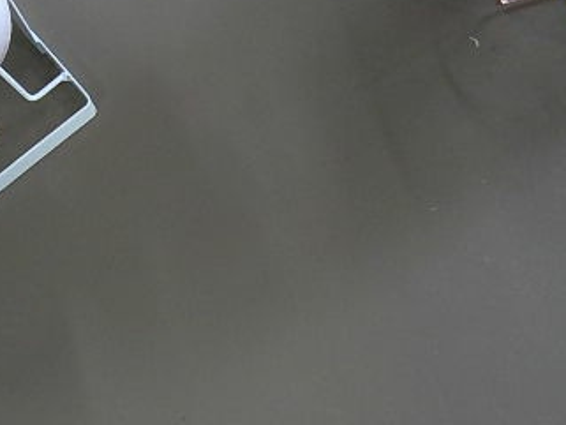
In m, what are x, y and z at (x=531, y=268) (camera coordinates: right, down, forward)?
(0.133, 0.031, 0.451)

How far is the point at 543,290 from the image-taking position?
44.8 cm

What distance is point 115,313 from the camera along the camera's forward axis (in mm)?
451

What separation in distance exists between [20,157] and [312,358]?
0.207 metres

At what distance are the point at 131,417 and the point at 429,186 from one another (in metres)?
0.208

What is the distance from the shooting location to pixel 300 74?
493 mm

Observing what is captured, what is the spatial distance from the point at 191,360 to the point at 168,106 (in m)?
0.153

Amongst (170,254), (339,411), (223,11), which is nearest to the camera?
(339,411)

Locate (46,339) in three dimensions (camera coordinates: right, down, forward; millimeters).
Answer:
(-132, 71, 447)

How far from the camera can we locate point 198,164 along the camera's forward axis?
477 mm

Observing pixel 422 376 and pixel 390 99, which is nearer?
pixel 422 376

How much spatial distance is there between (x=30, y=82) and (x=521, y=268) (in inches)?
12.02

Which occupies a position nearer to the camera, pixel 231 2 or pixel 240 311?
pixel 240 311

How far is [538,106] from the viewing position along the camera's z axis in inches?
18.95

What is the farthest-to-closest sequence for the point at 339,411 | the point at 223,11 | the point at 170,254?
the point at 223,11 → the point at 170,254 → the point at 339,411

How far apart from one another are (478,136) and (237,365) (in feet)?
0.615

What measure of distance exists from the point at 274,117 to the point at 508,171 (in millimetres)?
135

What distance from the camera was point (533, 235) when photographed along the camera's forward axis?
1.501 ft

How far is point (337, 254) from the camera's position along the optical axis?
1.500 feet

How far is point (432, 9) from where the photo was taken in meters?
0.503

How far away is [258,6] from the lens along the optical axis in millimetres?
508

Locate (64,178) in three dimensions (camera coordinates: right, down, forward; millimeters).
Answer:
(-129, -20, 478)
